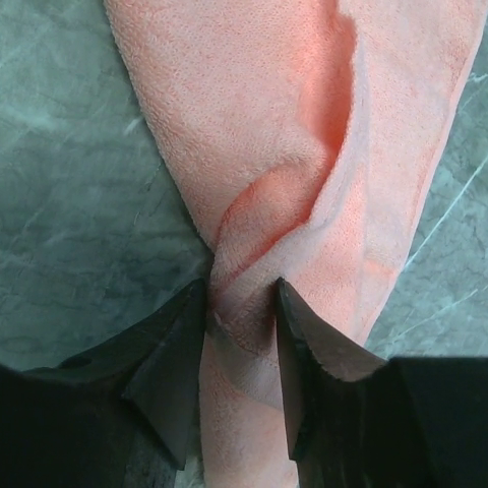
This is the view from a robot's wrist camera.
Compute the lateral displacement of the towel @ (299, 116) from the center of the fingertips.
22 mm to the right
